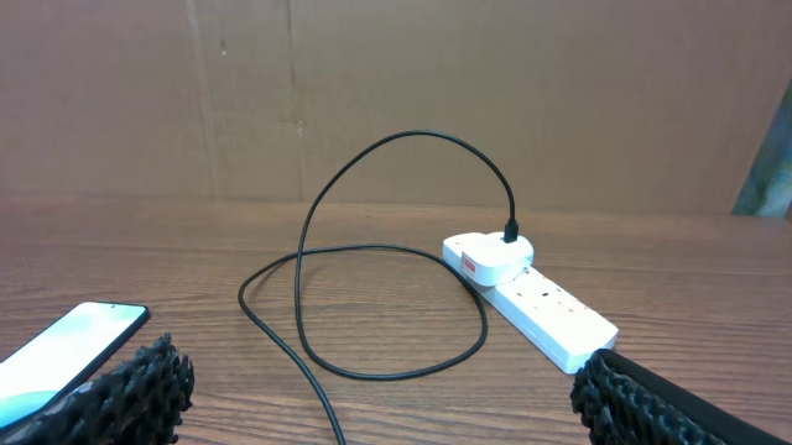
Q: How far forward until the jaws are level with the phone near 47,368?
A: 6.6 in
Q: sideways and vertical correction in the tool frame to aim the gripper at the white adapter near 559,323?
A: 5.7 in to the right, 6.1 in down
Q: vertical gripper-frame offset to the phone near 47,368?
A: 6.7 in down
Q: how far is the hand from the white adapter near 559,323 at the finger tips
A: 11.7 in
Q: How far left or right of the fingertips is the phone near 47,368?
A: 11.0 in to the left
